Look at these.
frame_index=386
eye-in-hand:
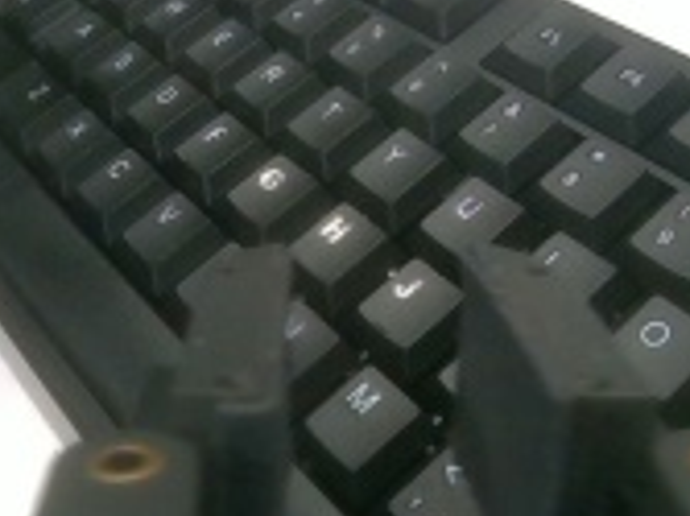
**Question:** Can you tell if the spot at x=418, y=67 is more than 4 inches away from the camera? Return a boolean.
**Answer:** true

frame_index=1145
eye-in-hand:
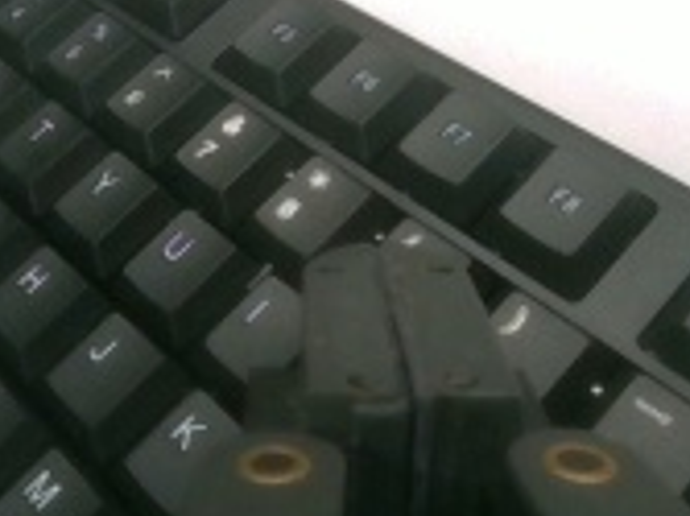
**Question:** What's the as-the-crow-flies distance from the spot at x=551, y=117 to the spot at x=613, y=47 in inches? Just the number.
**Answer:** 1.6

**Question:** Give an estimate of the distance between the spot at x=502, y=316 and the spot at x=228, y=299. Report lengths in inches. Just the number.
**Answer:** 1.6

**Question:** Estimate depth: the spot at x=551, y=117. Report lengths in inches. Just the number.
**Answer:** 5.4

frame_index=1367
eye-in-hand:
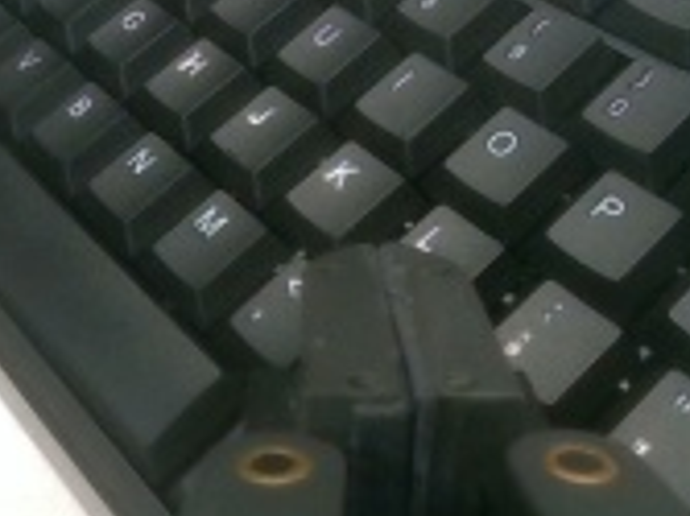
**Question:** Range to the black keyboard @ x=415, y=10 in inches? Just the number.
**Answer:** 5.9

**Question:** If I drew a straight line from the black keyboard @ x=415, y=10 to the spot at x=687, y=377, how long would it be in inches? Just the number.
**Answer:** 2.9

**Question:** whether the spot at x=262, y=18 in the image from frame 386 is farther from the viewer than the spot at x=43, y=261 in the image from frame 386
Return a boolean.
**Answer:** true

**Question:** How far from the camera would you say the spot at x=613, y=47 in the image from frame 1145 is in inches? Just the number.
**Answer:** 6.6

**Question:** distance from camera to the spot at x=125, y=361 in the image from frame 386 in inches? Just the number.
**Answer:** 6.1

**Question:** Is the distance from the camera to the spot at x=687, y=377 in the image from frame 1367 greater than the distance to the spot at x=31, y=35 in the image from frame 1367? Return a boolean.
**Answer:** false

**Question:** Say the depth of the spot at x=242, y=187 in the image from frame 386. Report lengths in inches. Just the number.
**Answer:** 6.7

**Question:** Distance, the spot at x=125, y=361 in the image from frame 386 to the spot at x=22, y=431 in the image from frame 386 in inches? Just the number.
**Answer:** 1.3

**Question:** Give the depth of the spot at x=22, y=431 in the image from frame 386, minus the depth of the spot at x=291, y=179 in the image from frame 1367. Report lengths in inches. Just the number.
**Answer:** 1.2

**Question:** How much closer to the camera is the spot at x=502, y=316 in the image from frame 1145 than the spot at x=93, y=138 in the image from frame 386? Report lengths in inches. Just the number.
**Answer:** 2.8

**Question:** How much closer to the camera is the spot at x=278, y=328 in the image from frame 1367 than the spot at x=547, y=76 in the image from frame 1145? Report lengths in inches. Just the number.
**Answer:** 1.7

